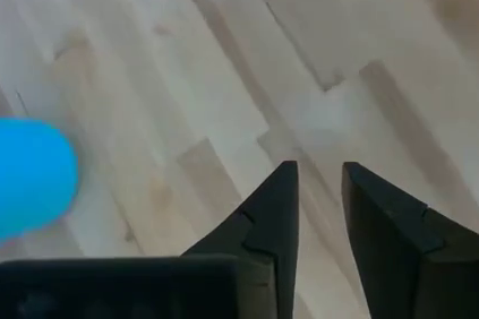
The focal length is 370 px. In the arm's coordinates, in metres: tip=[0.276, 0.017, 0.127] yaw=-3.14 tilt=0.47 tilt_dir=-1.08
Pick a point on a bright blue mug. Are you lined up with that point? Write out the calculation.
Bright blue mug: pixel (5, 158)
Where the gripper would land: (358, 154)
Error right in the image ≈ -0.203 m
Error up in the image ≈ -0.003 m
Image right, in the arm's axes = (cos(yaw), sin(yaw)) = (cos(-3.14), sin(-3.14)) = (-1.000, -0.002)
Image up, in the arm's axes = (-sin(yaw), cos(yaw)) = (0.002, -1.000)
Move = error right × image right + error up × image up = -0.203 × (-1.000, -0.002) + (-0.003) × (0.002, -1.000) = (0.203, 0.003) m
New position = tip + move = (0.276, 0.017) + (0.203, 0.003) = (0.479, 0.020) m
Distance to move = √(0.203² + 0.003²) = 0.203 m
Lined up (within 0.02 m)? 0.203 ≥ 0.02, so no
